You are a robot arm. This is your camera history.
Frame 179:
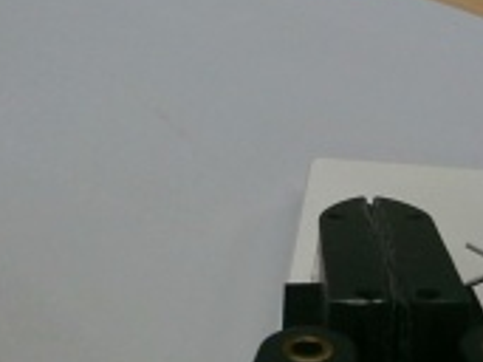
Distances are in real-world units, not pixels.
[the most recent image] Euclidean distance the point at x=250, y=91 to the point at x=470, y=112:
0.11 meters
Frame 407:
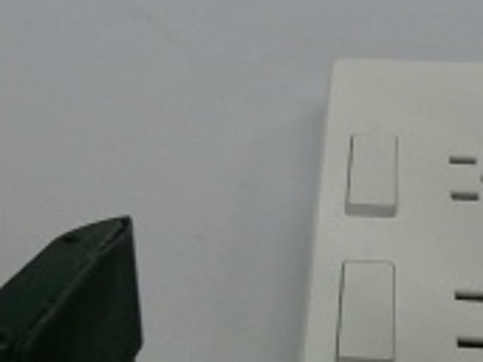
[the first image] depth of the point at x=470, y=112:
0.30 meters
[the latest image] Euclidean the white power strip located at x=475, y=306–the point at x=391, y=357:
0.03 meters
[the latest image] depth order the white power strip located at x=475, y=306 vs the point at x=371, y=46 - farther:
the point at x=371, y=46
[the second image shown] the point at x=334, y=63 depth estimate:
0.21 meters
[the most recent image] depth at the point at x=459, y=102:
0.19 meters
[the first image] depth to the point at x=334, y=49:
0.34 meters
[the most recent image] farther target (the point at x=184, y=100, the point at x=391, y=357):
the point at x=184, y=100
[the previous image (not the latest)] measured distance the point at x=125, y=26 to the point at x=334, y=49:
0.13 meters
